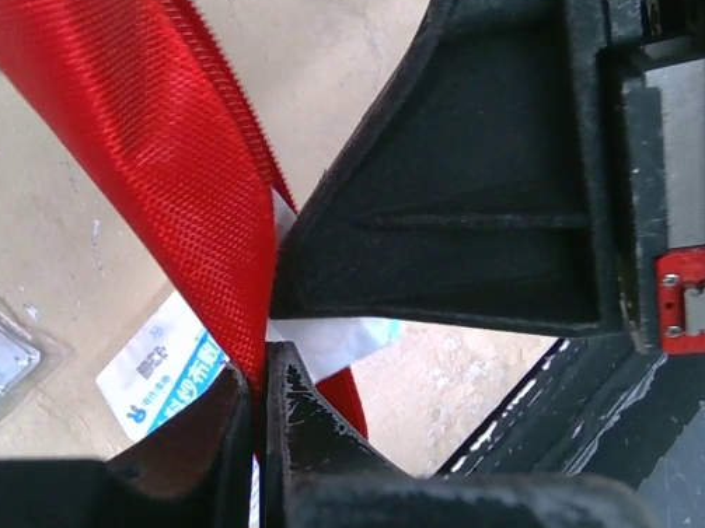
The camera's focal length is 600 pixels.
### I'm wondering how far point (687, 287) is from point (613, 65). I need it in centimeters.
About 3.6 cm

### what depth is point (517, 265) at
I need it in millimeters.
About 126 mm

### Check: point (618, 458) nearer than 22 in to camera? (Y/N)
Y

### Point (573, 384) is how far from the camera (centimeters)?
About 42.2 cm

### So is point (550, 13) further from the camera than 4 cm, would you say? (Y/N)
Y

